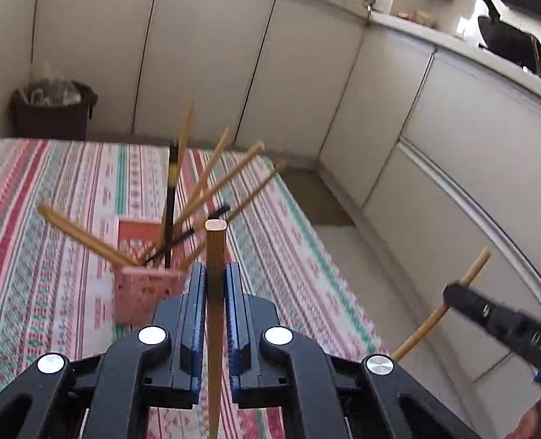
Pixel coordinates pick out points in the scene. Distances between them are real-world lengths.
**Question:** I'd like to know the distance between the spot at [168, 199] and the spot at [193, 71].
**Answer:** Somewhere around 859 millimeters.

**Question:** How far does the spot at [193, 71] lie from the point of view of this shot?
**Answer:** Looks like 994 millimeters.

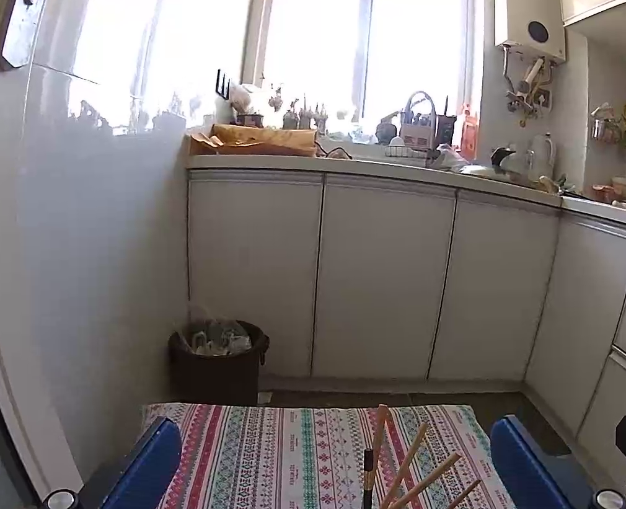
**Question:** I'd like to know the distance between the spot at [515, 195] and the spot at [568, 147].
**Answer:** Somewhere around 647 millimeters.

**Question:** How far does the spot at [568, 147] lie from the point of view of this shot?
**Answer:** Looks like 1372 millimeters.

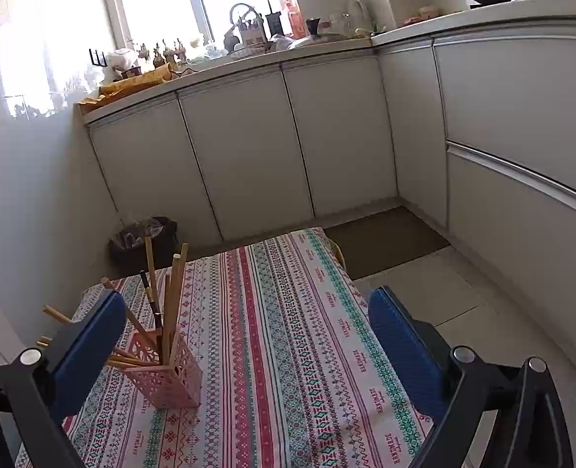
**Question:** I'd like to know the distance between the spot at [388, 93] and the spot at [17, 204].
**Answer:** Somewhere around 1289 millimeters.

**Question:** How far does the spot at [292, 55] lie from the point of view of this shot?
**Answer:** Looks like 966 millimeters.

